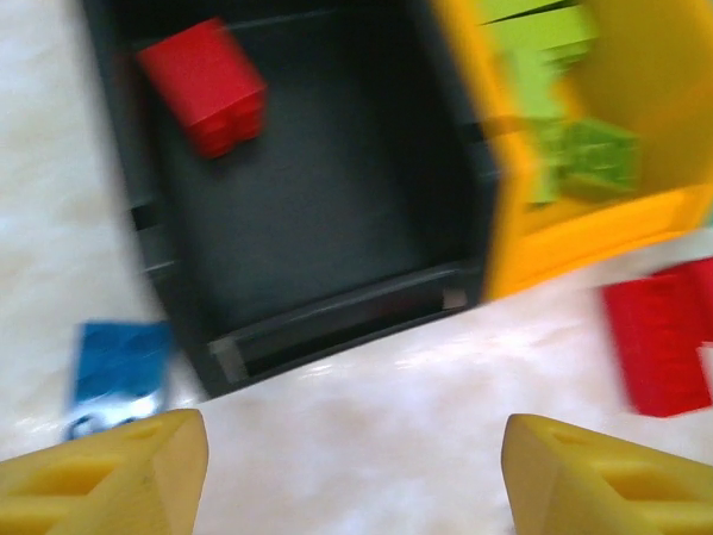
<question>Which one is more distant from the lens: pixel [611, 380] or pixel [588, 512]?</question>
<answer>Pixel [611, 380].</answer>
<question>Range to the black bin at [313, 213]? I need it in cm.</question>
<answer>~22.0cm.</answer>
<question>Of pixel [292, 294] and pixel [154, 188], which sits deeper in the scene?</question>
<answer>Pixel [292, 294].</answer>
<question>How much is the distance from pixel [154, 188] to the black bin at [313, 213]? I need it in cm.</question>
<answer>~9.3cm.</answer>
